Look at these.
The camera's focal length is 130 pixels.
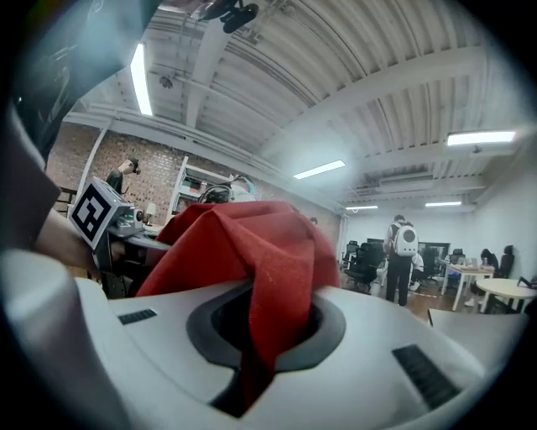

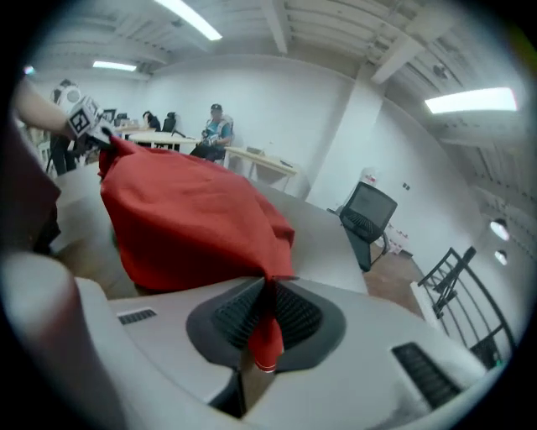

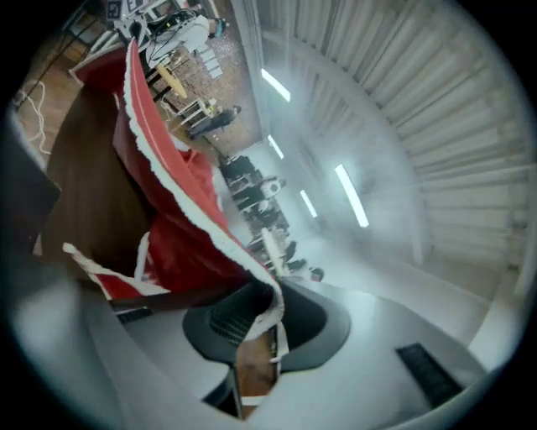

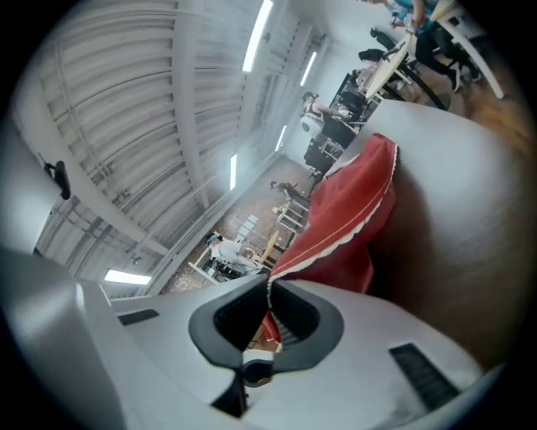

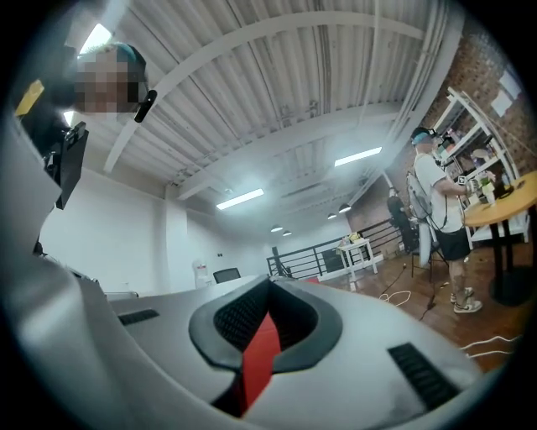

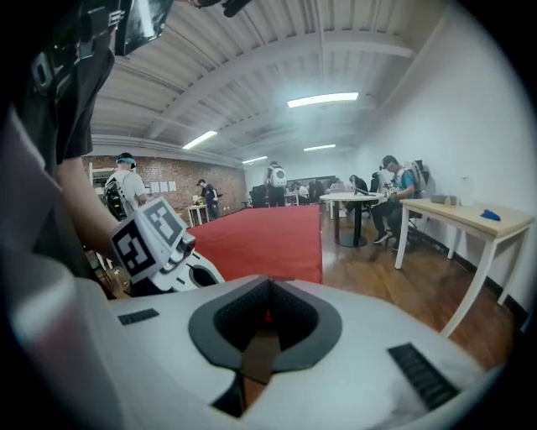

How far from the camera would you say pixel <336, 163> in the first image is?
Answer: roughly 1.98 m
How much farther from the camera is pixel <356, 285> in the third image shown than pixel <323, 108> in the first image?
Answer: 0.49 m
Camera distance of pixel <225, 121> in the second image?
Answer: roughly 1.85 m
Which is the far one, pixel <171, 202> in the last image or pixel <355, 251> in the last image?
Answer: pixel <171, 202> in the last image
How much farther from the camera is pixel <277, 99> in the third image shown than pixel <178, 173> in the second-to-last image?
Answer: 1.05 m
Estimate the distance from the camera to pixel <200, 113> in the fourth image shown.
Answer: roughly 1.76 m
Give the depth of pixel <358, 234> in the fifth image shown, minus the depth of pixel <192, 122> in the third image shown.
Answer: -0.55 m
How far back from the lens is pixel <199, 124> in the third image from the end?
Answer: roughly 1.90 m
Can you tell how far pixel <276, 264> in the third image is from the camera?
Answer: roughly 1.70 m
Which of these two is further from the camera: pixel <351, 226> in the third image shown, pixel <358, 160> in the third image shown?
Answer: pixel <351, 226> in the third image shown
